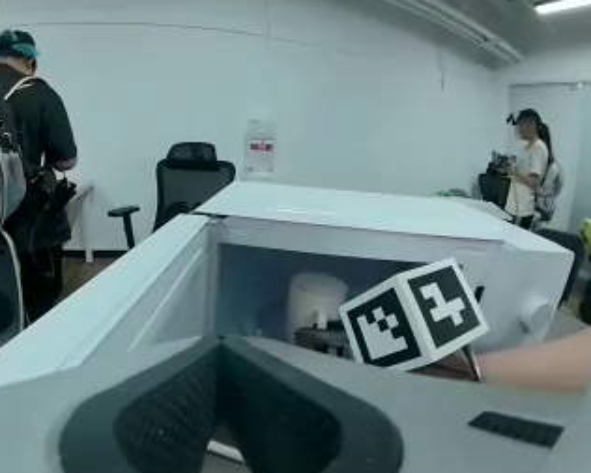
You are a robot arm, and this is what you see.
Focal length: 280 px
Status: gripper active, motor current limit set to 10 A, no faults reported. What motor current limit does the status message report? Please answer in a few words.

10 A

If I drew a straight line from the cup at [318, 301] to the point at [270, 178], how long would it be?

7.6 feet.

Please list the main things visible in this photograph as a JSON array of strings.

["microwave", "mug", "cube with black-and-white markers", "office chair", "people", "backpack", "gripper fingers", "arm"]

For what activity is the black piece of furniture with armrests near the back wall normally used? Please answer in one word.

Sitting

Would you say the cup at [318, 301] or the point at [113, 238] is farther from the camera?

The point at [113, 238].

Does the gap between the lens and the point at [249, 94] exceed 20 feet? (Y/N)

N.

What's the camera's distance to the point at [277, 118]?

8.1 feet.

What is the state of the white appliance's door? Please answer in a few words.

It is open.

